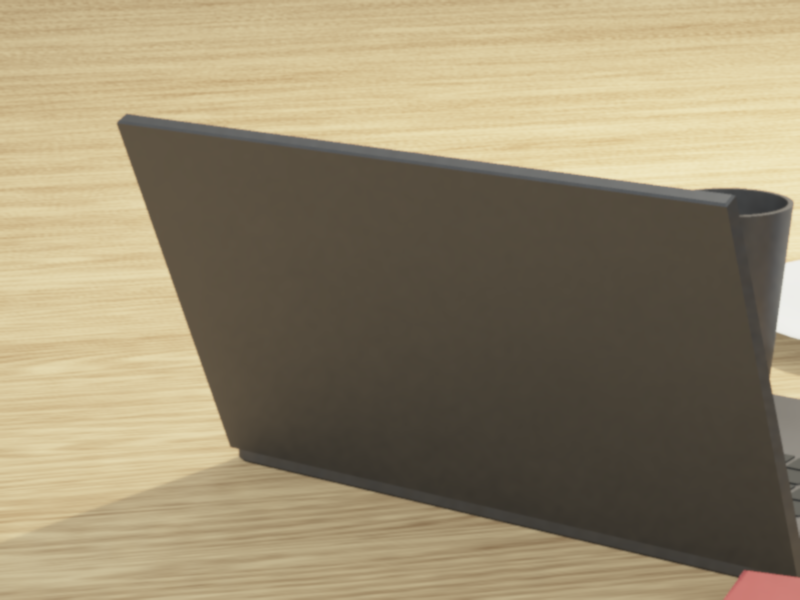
Please tell me the depth of the laptop at [482, 338] as seen from the camera. I need it in centimeters. Approximately 104.8 cm.
Would the surface at [105, 483] be more than 50 cm from the camera in this shot? True or false? True
Of the two, the surface at [449, 145] and the surface at [358, 328], which one is farther back? I'd go with the surface at [449, 145].
Pick the nearer of the surface at [268, 335] and the surface at [294, 126]. The surface at [268, 335], I think.
